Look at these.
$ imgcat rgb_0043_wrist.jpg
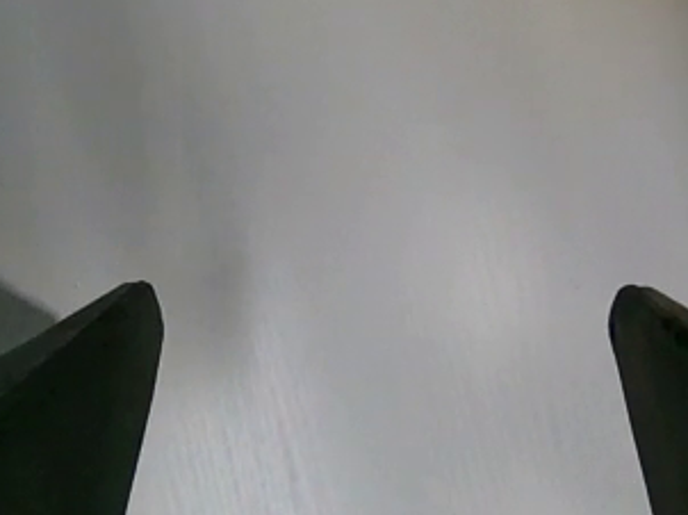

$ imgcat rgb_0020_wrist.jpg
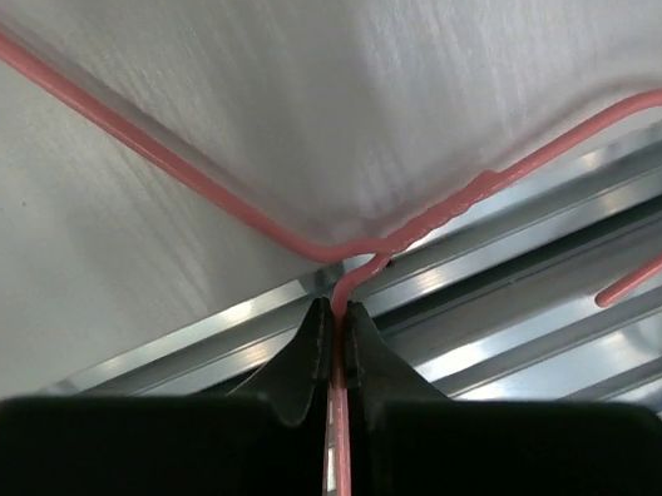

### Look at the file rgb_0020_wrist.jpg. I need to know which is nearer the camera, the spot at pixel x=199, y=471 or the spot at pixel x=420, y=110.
The spot at pixel x=199, y=471.

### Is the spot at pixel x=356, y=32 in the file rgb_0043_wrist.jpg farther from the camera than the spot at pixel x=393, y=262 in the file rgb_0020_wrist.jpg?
Yep.

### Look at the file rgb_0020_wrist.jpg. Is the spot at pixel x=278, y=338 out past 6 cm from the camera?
Yep.

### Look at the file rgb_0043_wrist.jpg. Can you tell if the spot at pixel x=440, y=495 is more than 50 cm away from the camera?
Nope.

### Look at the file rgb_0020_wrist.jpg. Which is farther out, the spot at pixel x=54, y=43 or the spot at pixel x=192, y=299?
The spot at pixel x=192, y=299.

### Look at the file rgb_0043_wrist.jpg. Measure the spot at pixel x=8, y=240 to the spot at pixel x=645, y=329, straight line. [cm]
26.1 cm.

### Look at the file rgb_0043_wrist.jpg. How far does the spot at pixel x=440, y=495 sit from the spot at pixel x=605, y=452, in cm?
8.1 cm.

